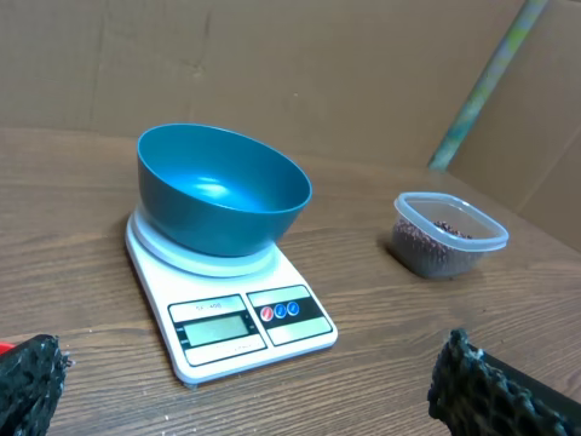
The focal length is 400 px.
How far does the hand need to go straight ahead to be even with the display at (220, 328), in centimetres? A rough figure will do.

17 cm.

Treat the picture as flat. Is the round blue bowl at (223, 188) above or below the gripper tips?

Above.

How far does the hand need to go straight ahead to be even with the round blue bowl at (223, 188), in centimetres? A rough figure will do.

35 cm.

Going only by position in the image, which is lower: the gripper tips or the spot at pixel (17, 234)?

The gripper tips.

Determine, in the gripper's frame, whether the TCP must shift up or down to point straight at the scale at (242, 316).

Down.

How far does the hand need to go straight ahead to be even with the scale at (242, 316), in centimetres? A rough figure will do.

19 cm.

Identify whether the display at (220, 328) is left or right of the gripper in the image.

Left.

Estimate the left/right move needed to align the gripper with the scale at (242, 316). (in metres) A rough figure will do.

Left 0.01 m.

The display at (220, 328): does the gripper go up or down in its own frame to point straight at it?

Down.

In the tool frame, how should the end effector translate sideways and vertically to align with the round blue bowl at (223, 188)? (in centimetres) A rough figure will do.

Left 4 cm; down 9 cm.

